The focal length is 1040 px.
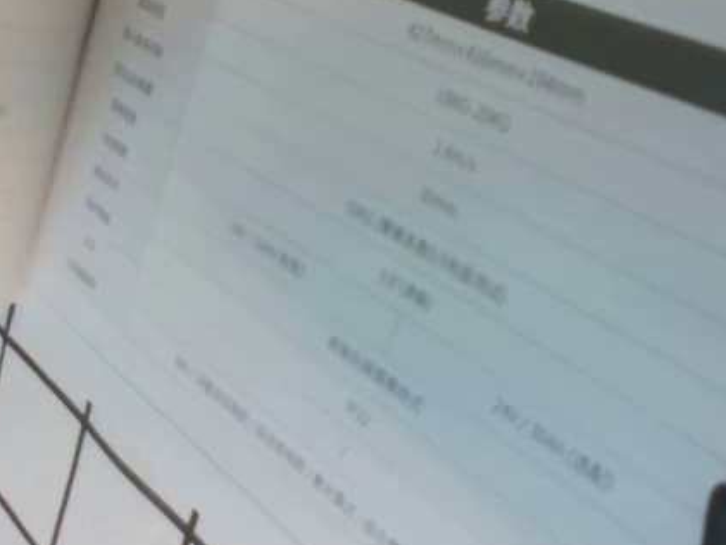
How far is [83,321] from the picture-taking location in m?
0.25

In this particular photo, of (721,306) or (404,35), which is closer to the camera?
(721,306)

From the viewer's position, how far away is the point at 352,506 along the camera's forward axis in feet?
0.61

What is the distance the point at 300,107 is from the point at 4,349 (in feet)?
0.41

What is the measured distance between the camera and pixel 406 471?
0.18 m

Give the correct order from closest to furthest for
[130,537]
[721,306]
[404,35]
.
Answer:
[721,306] < [404,35] < [130,537]

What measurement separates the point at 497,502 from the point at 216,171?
0.307 ft

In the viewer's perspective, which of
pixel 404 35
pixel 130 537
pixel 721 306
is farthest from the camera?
pixel 130 537

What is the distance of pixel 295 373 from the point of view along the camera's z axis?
19.8cm

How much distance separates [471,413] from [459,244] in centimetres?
2.8

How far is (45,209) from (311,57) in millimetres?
101

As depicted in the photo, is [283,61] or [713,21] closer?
[713,21]

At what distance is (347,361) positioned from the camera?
0.617ft

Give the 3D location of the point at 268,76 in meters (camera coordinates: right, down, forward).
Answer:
(-0.019, -0.038, 0.206)

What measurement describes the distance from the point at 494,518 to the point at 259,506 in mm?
57

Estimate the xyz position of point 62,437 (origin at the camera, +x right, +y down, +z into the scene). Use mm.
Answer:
(-73, 40, 256)

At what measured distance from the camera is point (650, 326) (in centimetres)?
14.6

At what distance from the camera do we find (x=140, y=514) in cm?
23.2

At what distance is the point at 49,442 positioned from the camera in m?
0.26

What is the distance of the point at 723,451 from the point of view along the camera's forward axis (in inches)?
5.45

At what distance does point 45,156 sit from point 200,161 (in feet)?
0.19

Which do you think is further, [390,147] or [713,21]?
[390,147]

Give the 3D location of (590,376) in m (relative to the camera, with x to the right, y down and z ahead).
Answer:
(0.033, 0.015, 0.153)
